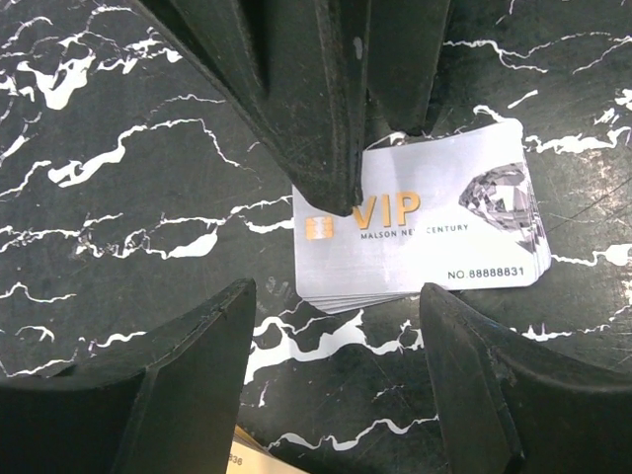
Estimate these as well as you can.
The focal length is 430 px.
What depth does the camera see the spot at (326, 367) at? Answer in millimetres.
It's 168 millimetres away.
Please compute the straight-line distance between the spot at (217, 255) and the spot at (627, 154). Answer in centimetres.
Around 16.3 centimetres.
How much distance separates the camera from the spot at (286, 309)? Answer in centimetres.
Its depth is about 17.8 centimetres.
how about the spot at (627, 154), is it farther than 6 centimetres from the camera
yes
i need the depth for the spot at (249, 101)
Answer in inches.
I'd estimate 4.2 inches.
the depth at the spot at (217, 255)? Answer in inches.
Close to 7.6 inches.
